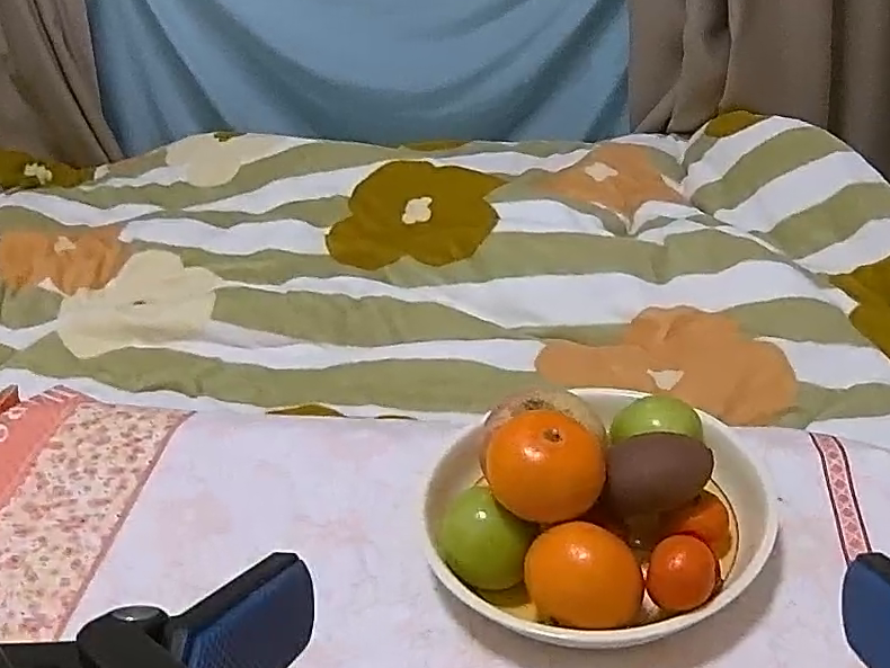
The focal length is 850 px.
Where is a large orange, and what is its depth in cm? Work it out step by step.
Position in the image: (543, 468)
Opposite edges: (495, 428), (594, 502)
Apparent size = sqrt((594 - 495)^2 + (502 - 428)^2) = 124 px
Actual size: about 6.1 cm
Depth = focal length * actual size / apparent size = 850 * 6.1 / 124 = 41.8 cm
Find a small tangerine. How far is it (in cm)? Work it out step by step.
Position in the image: (683, 571)
Opposite edges: (645, 585), (717, 561)
Apparent size = sqrt((717 - 645)^2 + (585 - 561)^2) = 76 px
Actual size: about 3.7 cm
Depth = focal length * actual size / apparent size = 850 * 3.7 / 76 = 41.4 cm
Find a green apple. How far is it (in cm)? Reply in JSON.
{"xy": [488, 534], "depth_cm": 41.7}
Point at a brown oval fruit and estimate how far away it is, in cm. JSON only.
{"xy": [659, 470], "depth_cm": 43.5}
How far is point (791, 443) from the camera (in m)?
0.548
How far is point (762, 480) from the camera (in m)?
0.470
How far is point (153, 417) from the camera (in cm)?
57.5
